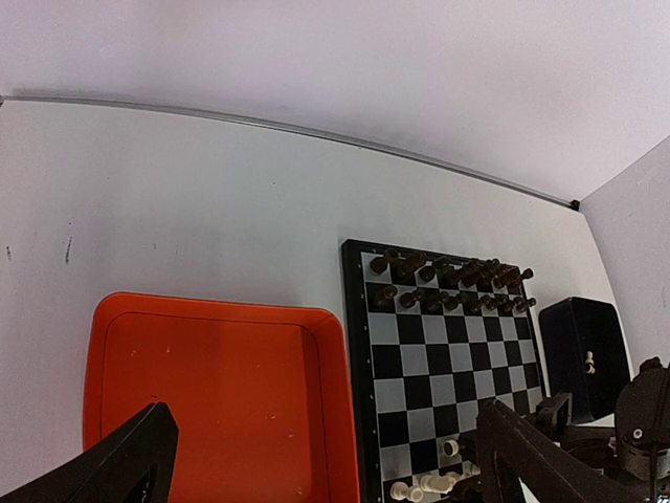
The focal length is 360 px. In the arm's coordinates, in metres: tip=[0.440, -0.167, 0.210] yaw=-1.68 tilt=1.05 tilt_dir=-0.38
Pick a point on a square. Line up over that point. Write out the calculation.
Square: pixel (438, 351)
Where the gripper would land: (220, 432)
Offset right in the picture ≈ 0.207 m
Offset up in the picture ≈ 0.084 m
Picture right, in the arm's axes = (cos(yaw), sin(yaw)) = (cos(-1.68), sin(-1.68)) = (-0.109, -0.994)
Picture up, in the arm's axes = (-sin(yaw), cos(yaw)) = (0.994, -0.109)
Move = offset right × picture right + offset up × picture up = 0.207 × (-0.109, -0.994) + 0.084 × (0.994, -0.109) = (0.061, -0.215) m
New position = tip + move = (0.440, -0.167) + (0.061, -0.215) = (0.501, -0.382) m
Length of the move = √(0.061² + (-0.215)²) = 0.223 m
Lined up before the move (within 0.02 m)? 0.223 ≥ 0.02, so no
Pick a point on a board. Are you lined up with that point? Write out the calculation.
Board: pixel (424, 367)
Where the gripper would land: (220, 432)
Offset right in the picture ≈ 0.189 m
Offset up in the picture ≈ 0.067 m
Picture right, in the arm's axes = (cos(yaw), sin(yaw)) = (cos(-1.68), sin(-1.68)) = (-0.109, -0.994)
Picture up, in the arm's axes = (-sin(yaw), cos(yaw)) = (0.994, -0.109)
Move = offset right × picture right + offset up × picture up = 0.189 × (-0.109, -0.994) + 0.067 × (0.994, -0.109) = (0.046, -0.195) m
New position = tip + move = (0.440, -0.167) + (0.046, -0.195) = (0.486, -0.362) m
Length of the move = √(0.046² + (-0.195)²) = 0.200 m
Lined up (within 0.02 m)? 0.200 ≥ 0.02, so no
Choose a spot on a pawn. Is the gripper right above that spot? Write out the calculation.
Pawn: pixel (384, 296)
Where the gripper would land: (220, 432)
Offset right in the picture ≈ 0.133 m
Offset up in the picture ≈ 0.128 m
Picture right, in the arm's axes = (cos(yaw), sin(yaw)) = (cos(-1.68), sin(-1.68)) = (-0.109, -0.994)
Picture up, in the arm's axes = (-sin(yaw), cos(yaw)) = (0.994, -0.109)
Move = offset right × picture right + offset up × picture up = 0.133 × (-0.109, -0.994) + 0.128 × (0.994, -0.109) = (0.113, -0.146) m
New position = tip + move = (0.440, -0.167) + (0.113, -0.146) = (0.553, -0.313) m
Length of the move = √(0.113² + (-0.146)²) = 0.185 m
Lined up (within 0.02 m)? 0.185 ≥ 0.02, so no
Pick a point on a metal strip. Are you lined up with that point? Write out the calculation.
Metal strip: pixel (180, 110)
Where the gripper would land: (220, 432)
Offset right in the picture ≈ -0.105 m
Offset up in the picture ≈ 0.351 m
Picture right, in the arm's axes = (cos(yaw), sin(yaw)) = (cos(-1.68), sin(-1.68)) = (-0.109, -0.994)
Picture up, in the arm's axes = (-sin(yaw), cos(yaw)) = (0.994, -0.109)
Move = offset right × picture right + offset up × picture up = -0.105 × (-0.109, -0.994) + 0.351 × (0.994, -0.109) = (0.360, 0.066) m
New position = tip + move = (0.440, -0.167) + (0.360, 0.066) = (0.800, -0.101) m
Length of the move = √(0.360² + 0.066²) = 0.366 m
Lined up (within 0.02 m)? 0.366 ≥ 0.02, so no
